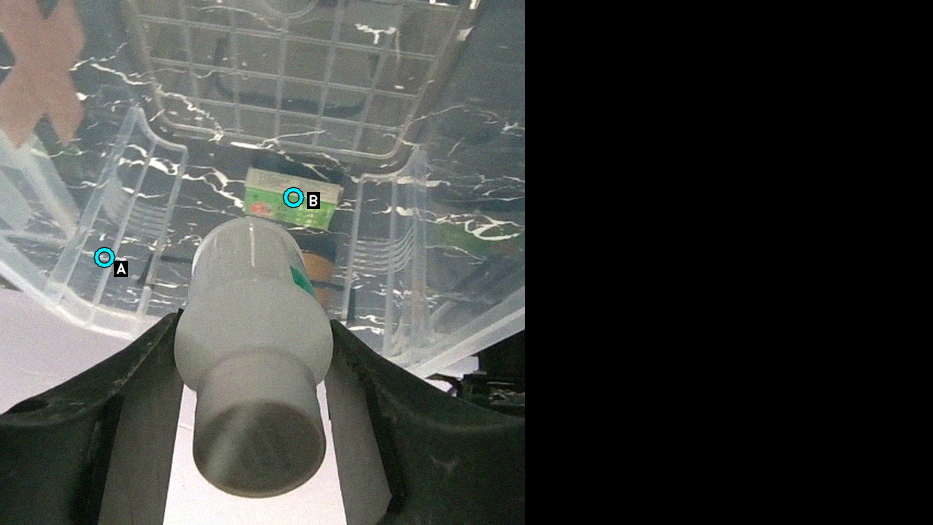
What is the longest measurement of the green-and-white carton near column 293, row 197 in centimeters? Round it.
About 6 centimeters.
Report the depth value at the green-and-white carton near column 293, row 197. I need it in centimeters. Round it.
The camera is 26 centimeters from the green-and-white carton near column 293, row 197.
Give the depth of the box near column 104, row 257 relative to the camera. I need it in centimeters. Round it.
The camera is 46 centimeters from the box near column 104, row 257.
